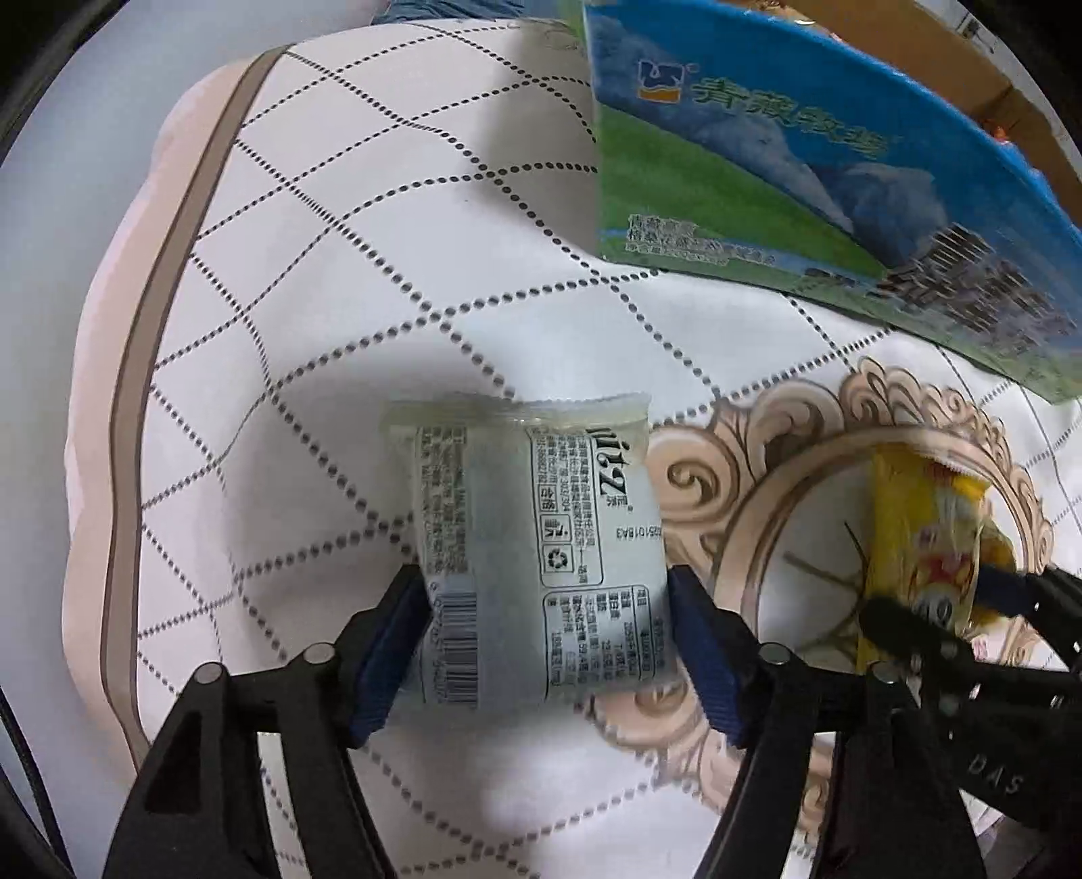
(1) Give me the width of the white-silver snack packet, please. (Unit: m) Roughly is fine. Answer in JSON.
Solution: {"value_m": 0.06}
